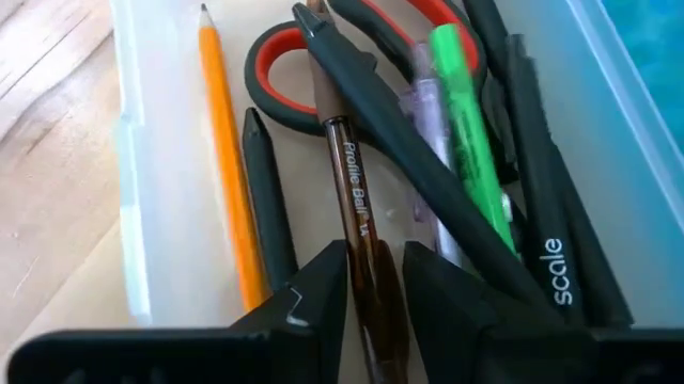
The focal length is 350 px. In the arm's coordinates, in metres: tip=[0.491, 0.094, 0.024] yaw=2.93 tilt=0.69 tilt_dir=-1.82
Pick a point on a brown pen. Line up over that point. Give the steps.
Brown pen: at (376, 288)
Spot straight below the gripper: (376, 255)
Error right in the image ≈ -0.002 m
Error up in the image ≈ -0.011 m
Image right, in the arm's axes = (cos(yaw), sin(yaw)) = (cos(2.93), sin(2.93)) = (-0.978, 0.210)
Image up, in the arm's axes = (-sin(yaw), cos(yaw)) = (-0.210, -0.978)
Move = error right × image right + error up × image up = -0.002 × (-0.978, 0.210) + (-0.011) × (-0.210, -0.978) = (0.004, 0.010) m
Goal = tip + move = (0.491, 0.094) + (0.004, 0.010) = (0.495, 0.104) m
Length of the move = √(0.004² + 0.010²) = 0.011 m
Lined up to begin with (within 0.02 m)? 0.011 < 0.02, so yes
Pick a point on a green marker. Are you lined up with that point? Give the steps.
Green marker: at (473, 161)
Spot straight below the gripper: (376, 255)
Error right in the image ≈ 0.030 m
Error up in the image ≈ 0.027 m
Image right, in the arm's axes = (cos(yaw), sin(yaw)) = (cos(2.93), sin(2.93)) = (-0.978, 0.210)
Image up, in the arm's axes = (-sin(yaw), cos(yaw)) = (-0.210, -0.978)
Move = error right × image right + error up × image up = 0.030 × (-0.978, 0.210) + 0.027 × (-0.210, -0.978) = (-0.035, -0.020) m
Goal = tip + move = (0.491, 0.094) + (-0.035, -0.020) = (0.456, 0.074) m
Length of the move = √((-0.035)² + (-0.020)²) = 0.040 m
Lined up (within 0.02 m)? 0.040 ≥ 0.02, so no
